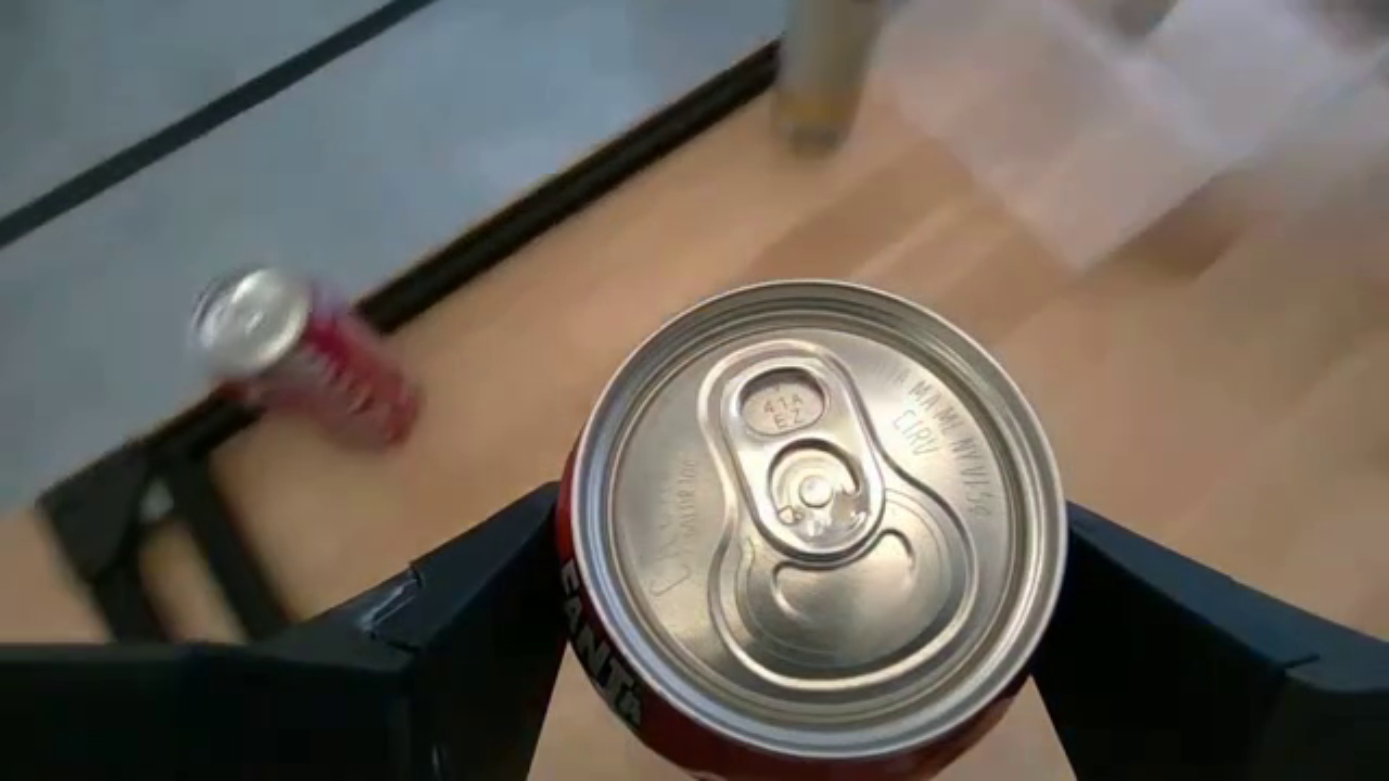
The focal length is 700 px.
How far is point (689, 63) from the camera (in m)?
1.588
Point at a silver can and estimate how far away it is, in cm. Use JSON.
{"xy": [827, 40], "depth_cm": 39.5}
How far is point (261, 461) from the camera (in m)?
0.416
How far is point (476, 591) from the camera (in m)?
0.071
